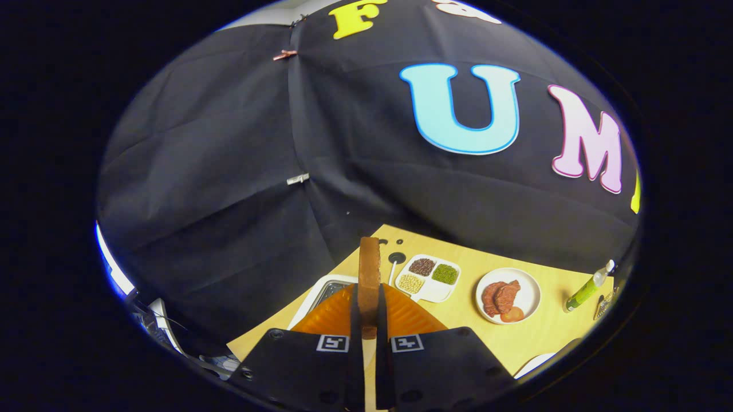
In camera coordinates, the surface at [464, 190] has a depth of 52.0 centimetres.
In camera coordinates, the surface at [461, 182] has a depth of 51.3 centimetres.
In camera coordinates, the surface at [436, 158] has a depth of 51.8 centimetres.
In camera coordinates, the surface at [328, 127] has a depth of 66.6 centimetres.
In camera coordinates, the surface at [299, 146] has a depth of 73.3 centimetres.
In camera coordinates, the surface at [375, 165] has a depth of 66.2 centimetres.
